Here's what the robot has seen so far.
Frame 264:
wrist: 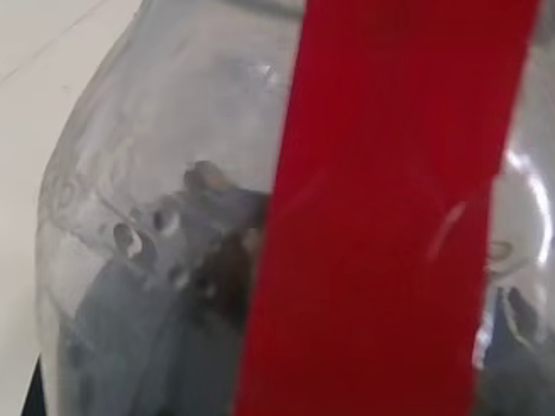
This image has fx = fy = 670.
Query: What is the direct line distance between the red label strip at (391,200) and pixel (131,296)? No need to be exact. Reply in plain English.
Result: 7 cm
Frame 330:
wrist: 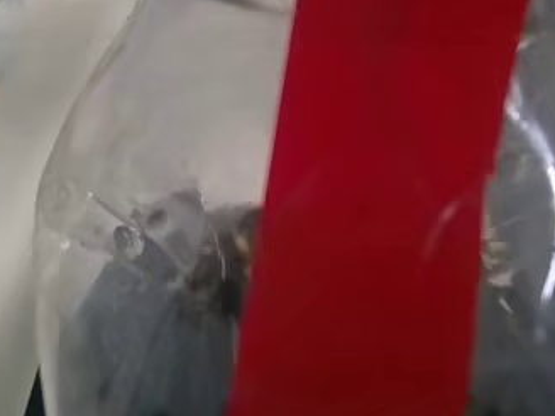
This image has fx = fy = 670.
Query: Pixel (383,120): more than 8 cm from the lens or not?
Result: yes
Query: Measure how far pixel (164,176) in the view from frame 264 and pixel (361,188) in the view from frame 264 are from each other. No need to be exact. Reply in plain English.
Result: My estimate is 7 cm.
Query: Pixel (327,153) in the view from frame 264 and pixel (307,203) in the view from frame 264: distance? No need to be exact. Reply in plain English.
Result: Roughly 1 cm.
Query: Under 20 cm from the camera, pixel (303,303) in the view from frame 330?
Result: yes
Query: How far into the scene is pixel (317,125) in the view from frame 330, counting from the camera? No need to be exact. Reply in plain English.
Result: Estimated at 11 cm.
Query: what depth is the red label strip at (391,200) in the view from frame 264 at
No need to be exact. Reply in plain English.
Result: That's 11 cm.
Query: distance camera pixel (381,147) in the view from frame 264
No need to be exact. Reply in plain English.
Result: Around 11 cm.
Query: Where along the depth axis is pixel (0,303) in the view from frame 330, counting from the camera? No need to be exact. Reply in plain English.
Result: About 21 cm.
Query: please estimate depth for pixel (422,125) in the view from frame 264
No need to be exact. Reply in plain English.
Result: Its depth is about 11 cm.
